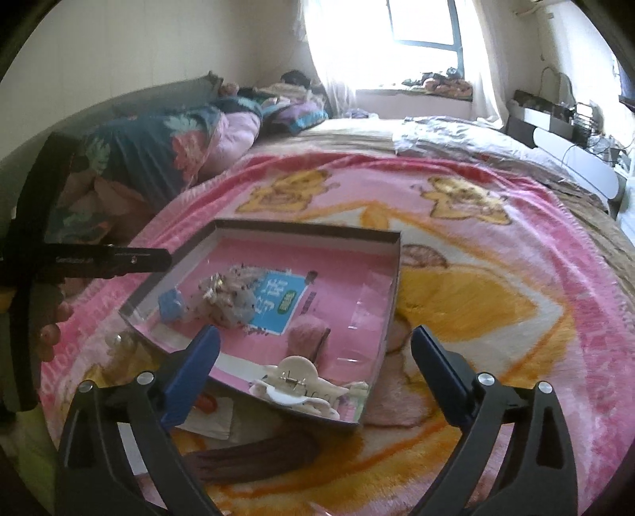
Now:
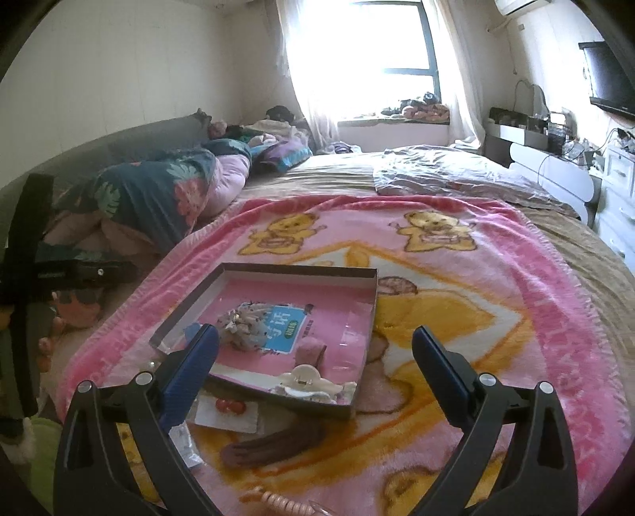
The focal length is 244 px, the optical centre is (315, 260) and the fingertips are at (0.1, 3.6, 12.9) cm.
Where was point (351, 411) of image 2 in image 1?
[356, 426]
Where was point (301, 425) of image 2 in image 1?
[289, 435]
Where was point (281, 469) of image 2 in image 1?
[257, 491]
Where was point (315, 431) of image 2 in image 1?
[307, 445]
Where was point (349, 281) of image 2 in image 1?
[365, 246]
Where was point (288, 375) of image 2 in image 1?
[275, 368]
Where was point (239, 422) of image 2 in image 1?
[207, 423]
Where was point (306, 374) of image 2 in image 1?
[299, 370]
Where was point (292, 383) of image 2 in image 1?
[279, 381]
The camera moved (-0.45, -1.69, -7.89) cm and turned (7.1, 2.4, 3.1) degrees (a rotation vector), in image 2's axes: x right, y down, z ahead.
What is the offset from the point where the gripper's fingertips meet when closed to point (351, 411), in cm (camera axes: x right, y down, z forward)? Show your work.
Match in image 1: (356, 426)
Lens distortion: large, but it has little effect on this depth
Without the rotation = (356, 426) rotated by (-7.1, -2.4, -3.1) degrees = (360, 471)
Disparity in y = 471 - 411 = 60 px
Pixels from centre = 471 - 260 = 211 px
Depth = (focal length · move down - pixels from centre · move ahead) / disparity = (244 · (-1.69) - 211 · (-7.89)) / 60 = (-412.36 - (-1664.79)) / 60 = 1252.43 / 60 = 20.9 cm
Right of the camera ≈ 3.6 cm
Down from the camera ≈ 15.1 cm
Offset = (right, down, depth) - fingertips = (3.6, 15.1, 20.9) - (0.1, 3.6, 12.9) = (3.5, 11.5, 8.0) cm
Is that point where the fingertips would close? no
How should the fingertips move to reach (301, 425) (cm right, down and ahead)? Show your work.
Match in image 1: (289, 435)
Lens distortion: large, but it has little effect on this depth
Without the rotation = (289, 435) rotated by (-7.1, -2.4, -3.1) degrees = (287, 488)
Disparity in y = 488 - 425 = 63 px
Pixels from centre = 488 - 260 = 228 px
Depth = (focal length · move down - pixels from centre · move ahead) / disparity = (244 · (-1.69) - 228 · (-7.89)) / 63 = (-412.36 - (-1798.92)) / 63 = 1386.56 / 63 = 22.0 cm
Right of the camera ≈ -1.5 cm
Down from the camera ≈ 17.8 cm
Offset = (right, down, depth) - fingertips = (-1.5, 17.8, 22.0) - (0.1, 3.6, 12.9) = (-1.6, 14.2, 9.1) cm
Is that point where the fingertips would close? no
